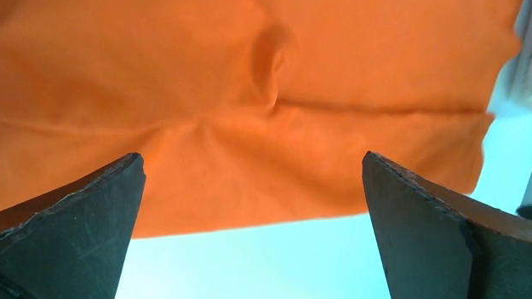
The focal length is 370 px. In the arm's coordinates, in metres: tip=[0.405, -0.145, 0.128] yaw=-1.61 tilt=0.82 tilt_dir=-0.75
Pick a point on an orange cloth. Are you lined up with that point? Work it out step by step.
Orange cloth: at (249, 43)
Where the gripper would land if lowered straight down: (151, 108)
Error right in the image ≈ 0.076 m
Error up in the image ≈ 0.037 m
Image right, in the arm's axes = (cos(yaw), sin(yaw)) = (cos(-1.61), sin(-1.61)) = (-0.039, -0.999)
Image up, in the arm's axes = (-sin(yaw), cos(yaw)) = (0.999, -0.039)
Move = error right × image right + error up × image up = 0.076 × (-0.039, -0.999) + 0.037 × (0.999, -0.039) = (0.034, -0.077) m
Goal = tip + move = (0.405, -0.145) + (0.034, -0.077) = (0.439, -0.222) m
Length of the move = √(0.034² + (-0.077)²) = 0.084 m
Lined up (within 0.02 m)? 0.084 ≥ 0.02, so no
